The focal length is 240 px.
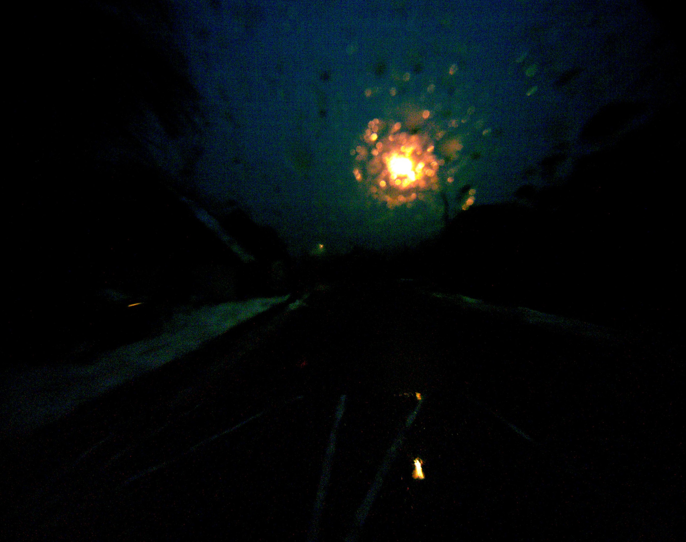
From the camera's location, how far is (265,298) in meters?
16.9

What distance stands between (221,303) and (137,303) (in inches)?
384

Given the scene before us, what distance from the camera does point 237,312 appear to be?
978 cm

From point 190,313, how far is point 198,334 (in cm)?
563

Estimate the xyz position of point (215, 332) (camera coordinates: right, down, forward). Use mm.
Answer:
(-3295, 1507, 6148)

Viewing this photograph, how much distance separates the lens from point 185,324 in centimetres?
788

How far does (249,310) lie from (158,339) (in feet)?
14.1

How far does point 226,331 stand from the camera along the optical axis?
21.3ft

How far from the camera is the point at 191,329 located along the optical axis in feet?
21.8

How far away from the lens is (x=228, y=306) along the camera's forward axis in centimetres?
1286

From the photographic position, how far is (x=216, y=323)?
743 centimetres

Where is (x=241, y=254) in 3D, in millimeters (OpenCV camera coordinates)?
(-6791, -1285, 15929)

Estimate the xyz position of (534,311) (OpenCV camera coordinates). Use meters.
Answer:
(6.50, 1.30, 8.25)

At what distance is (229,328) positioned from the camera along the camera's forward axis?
22.2 ft

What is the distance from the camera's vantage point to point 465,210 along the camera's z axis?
36611mm
